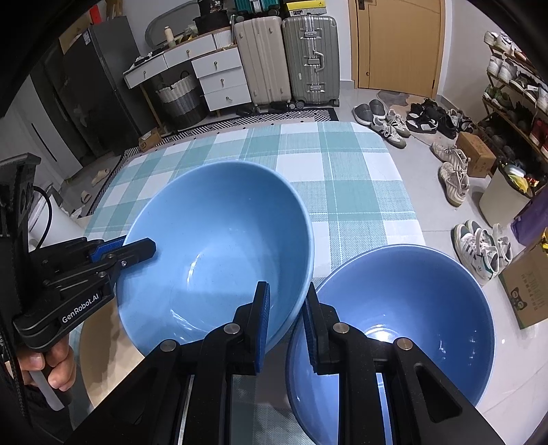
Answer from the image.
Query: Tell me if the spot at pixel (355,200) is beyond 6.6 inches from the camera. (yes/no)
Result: yes
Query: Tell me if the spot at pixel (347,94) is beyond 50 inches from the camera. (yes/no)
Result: yes
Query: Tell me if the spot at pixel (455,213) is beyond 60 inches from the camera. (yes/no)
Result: no
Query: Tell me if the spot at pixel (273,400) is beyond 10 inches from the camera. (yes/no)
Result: no
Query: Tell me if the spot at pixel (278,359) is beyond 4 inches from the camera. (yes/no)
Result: yes
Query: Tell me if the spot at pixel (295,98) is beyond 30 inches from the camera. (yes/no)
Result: yes
